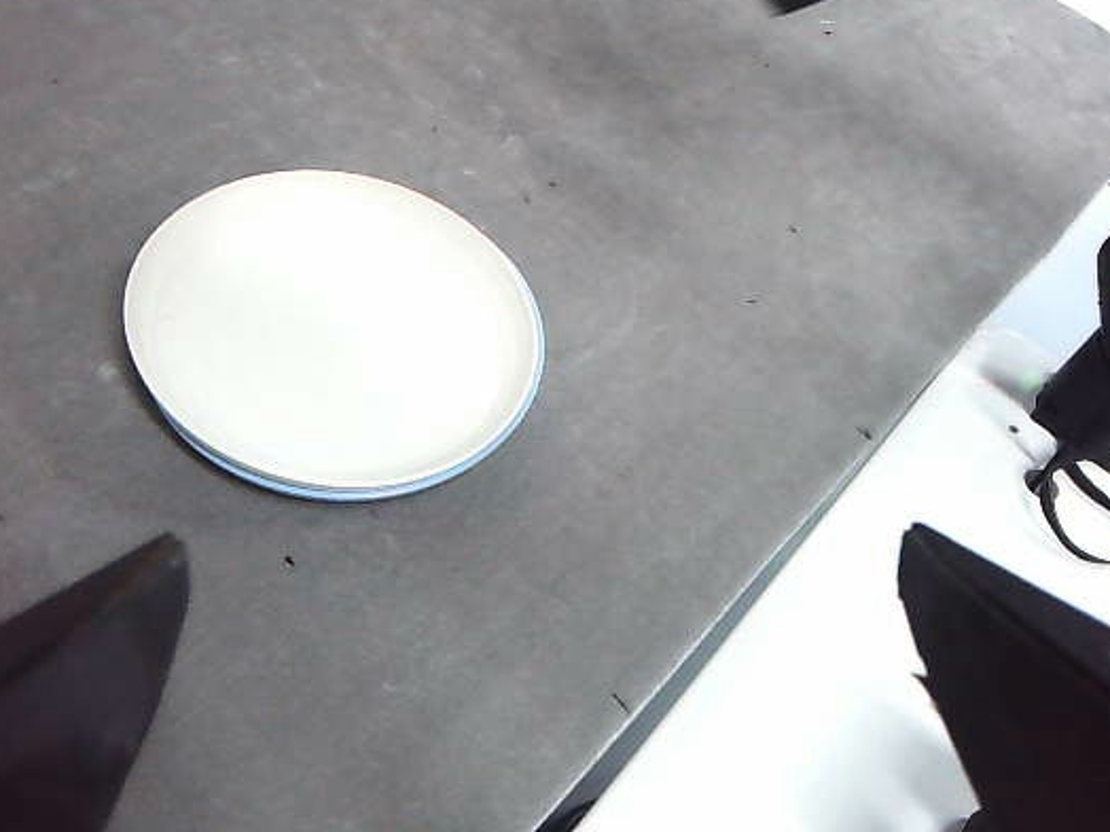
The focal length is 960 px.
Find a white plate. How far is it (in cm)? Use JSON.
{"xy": [331, 327], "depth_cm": 50.9}
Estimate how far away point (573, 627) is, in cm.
43.9
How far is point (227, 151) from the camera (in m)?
0.587
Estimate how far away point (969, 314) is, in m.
0.632
